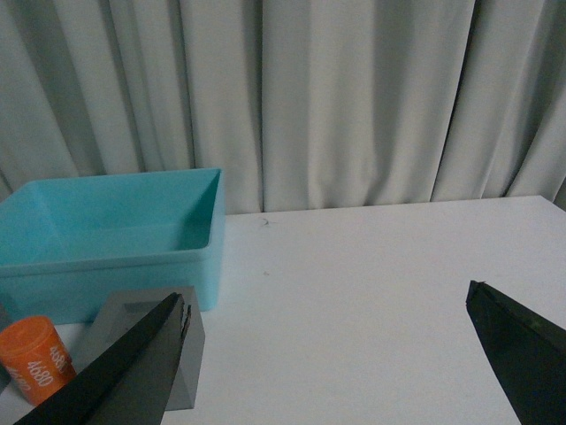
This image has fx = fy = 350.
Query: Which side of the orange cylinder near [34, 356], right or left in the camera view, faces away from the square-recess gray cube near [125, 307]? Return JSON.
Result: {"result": "left"}
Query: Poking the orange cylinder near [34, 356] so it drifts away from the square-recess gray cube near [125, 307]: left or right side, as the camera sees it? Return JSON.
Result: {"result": "right"}
